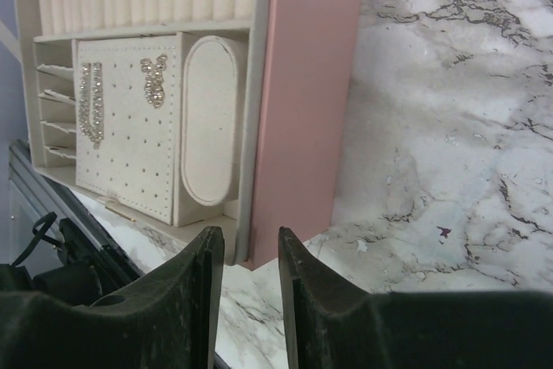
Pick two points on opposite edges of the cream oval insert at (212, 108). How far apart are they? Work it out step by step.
Real span ≈ 7.1 cm
Endpoints: (206, 205), (217, 36)
Span in the image = √((217 − 206)² + (205 − 36)²) = 169 px
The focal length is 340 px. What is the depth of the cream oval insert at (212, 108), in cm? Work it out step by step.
Distance from the camera = focal length × real span ÷ span in the image = 340 × 7.1 ÷ 169 = 14.3 cm
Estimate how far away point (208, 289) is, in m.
0.10
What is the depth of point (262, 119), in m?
0.14
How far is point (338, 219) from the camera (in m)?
0.21
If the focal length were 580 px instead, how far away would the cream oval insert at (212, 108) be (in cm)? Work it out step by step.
Distance from the camera = focal length × real span ÷ span in the image = 580 × 7.1 ÷ 169 = 24.4 cm
